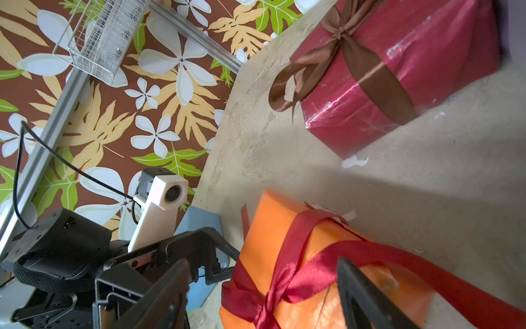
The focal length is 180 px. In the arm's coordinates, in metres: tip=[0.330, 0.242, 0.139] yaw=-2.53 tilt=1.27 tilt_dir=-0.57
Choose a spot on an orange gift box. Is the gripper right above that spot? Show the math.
Orange gift box: pixel (316, 312)
Going straight down, the gripper lands at: (314, 276)
Error right in the picture ≈ -0.006 m
Error up in the picture ≈ -0.017 m
Picture right, in the arm's axes = (cos(yaw), sin(yaw)) = (cos(-2.53), sin(-2.53)) = (-0.819, -0.574)
Picture up, in the arm's axes = (-sin(yaw), cos(yaw)) = (0.574, -0.819)
Move = error right × picture right + error up × picture up = -0.006 × (-0.819, -0.574) + (-0.017) × (0.574, -0.819) = (-0.005, 0.017) m
Target = tip + move = (0.330, 0.242) + (-0.005, 0.017) = (0.325, 0.259) m
Length of the move = √((-0.005)² + 0.017²) = 0.018 m
Lined up (within 0.02 m)? 0.018 < 0.02, so yes
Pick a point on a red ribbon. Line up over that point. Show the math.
Red ribbon: pixel (296, 283)
Going straight down, the gripper lands at: (314, 276)
Error right in the picture ≈ -0.015 m
Error up in the picture ≈ -0.003 m
Picture right, in the arm's axes = (cos(yaw), sin(yaw)) = (cos(-2.53), sin(-2.53)) = (-0.819, -0.574)
Picture up, in the arm's axes = (-sin(yaw), cos(yaw)) = (0.574, -0.819)
Move = error right × picture right + error up × picture up = -0.015 × (-0.819, -0.574) + (-0.003) × (0.574, -0.819) = (0.011, 0.011) m
Target = tip + move = (0.330, 0.242) + (0.011, 0.011) = (0.341, 0.253) m
Length of the move = √(0.011² + 0.011²) = 0.016 m
Lined up before moving (within 0.02 m)? 0.016 < 0.02, so yes
